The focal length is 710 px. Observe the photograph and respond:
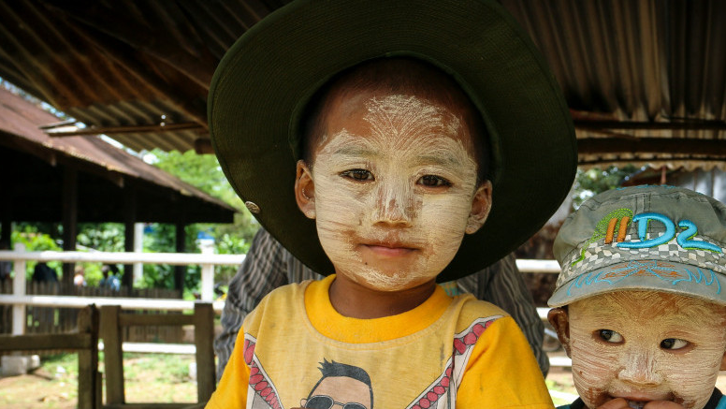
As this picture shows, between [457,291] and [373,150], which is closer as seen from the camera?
[373,150]

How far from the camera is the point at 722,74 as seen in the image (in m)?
3.84

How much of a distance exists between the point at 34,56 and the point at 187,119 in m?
1.00

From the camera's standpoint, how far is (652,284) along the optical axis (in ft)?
3.82

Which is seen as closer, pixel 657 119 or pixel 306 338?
pixel 306 338

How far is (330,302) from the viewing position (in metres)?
1.50

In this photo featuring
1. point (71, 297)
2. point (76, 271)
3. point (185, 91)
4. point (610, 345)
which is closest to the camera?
point (610, 345)

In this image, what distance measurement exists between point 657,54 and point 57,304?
326 inches

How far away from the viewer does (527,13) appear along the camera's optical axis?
141 inches

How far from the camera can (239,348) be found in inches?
59.6

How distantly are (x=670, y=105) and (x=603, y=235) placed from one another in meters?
3.38

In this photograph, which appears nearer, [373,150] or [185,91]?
[373,150]

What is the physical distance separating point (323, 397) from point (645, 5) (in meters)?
2.72

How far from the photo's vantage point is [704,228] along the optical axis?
49.9 inches

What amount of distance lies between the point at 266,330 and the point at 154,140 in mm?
4367

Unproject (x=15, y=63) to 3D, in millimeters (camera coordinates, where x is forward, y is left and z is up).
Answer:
(4237, 1959, 795)

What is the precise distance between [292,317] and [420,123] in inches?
19.6

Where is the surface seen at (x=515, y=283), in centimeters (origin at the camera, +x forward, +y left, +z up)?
(243, -53, -27)

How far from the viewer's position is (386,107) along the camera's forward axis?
1.34m

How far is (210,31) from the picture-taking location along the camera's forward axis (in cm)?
404

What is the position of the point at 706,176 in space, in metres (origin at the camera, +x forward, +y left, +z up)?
(15.19, -7.59, 0.63)

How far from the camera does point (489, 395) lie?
1297 millimetres

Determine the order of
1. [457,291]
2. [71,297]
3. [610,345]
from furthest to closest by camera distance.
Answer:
[71,297] → [457,291] → [610,345]
